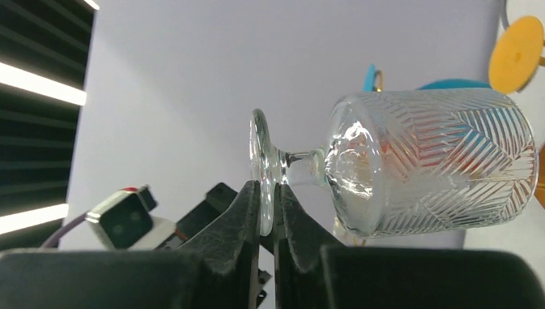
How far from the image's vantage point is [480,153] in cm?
11.9

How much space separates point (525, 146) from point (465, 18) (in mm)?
848

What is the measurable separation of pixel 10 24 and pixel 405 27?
6.863 ft

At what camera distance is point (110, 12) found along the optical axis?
2.665 ft

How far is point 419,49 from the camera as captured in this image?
2.674ft

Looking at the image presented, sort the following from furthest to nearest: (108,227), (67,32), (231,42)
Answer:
(67,32) > (231,42) > (108,227)

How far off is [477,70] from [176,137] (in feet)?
2.381

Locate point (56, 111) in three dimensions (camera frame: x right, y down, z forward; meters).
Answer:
(-1.534, -0.305, 2.468)

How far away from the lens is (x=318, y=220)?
0.822 metres

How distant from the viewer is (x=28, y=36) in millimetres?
2022

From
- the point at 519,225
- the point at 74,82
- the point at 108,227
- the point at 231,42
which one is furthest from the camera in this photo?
the point at 74,82

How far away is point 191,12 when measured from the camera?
2.661ft

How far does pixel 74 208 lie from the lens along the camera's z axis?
0.828m

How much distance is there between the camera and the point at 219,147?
2.699 ft

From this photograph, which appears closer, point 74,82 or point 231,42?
point 231,42

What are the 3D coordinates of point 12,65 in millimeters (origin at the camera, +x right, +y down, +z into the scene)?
(-1475, -505, 1956)

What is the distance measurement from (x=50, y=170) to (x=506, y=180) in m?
2.948

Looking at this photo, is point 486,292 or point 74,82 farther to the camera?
point 74,82

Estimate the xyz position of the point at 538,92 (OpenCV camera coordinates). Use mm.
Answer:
(487, -114, 629)

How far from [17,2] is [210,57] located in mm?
1776

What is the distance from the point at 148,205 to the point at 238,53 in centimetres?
57.0

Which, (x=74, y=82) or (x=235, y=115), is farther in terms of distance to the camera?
(x=74, y=82)

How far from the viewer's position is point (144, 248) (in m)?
0.308
